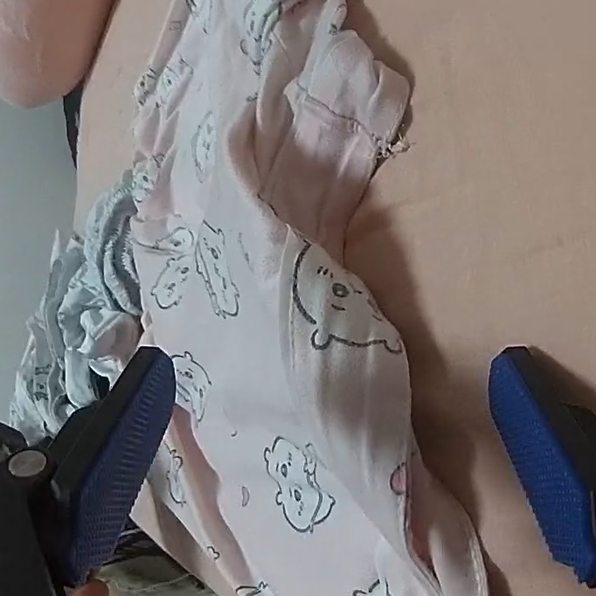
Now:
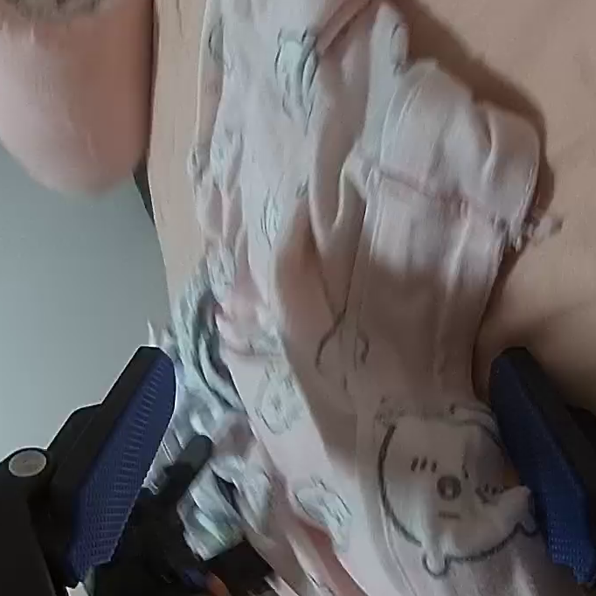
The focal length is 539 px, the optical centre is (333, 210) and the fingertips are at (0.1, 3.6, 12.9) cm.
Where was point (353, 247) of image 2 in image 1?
[278, 144]
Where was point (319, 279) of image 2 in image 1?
[253, 159]
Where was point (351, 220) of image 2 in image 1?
[282, 125]
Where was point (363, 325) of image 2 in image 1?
[274, 201]
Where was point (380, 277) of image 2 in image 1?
[293, 168]
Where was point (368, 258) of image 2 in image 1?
[288, 153]
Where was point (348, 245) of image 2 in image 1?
[275, 141]
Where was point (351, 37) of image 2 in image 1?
[309, 6]
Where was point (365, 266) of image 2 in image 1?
[284, 159]
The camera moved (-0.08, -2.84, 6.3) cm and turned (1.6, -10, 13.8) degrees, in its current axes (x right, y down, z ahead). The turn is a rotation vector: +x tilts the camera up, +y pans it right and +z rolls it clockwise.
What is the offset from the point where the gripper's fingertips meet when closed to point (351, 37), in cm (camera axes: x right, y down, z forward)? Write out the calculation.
Same point in image 1: (309, 6)
Lens distortion: too large to triangulate
Depth ≈ 12.5 cm
Right of the camera ≈ 0.4 cm
Down from the camera ≈ -4.2 cm
Offset = (right, down, depth) - fingertips = (0.4, -4.2, 12.5) - (0.1, 3.6, 12.9) = (0.3, -7.8, -0.4) cm
Would the fingertips close on that exact spot? no
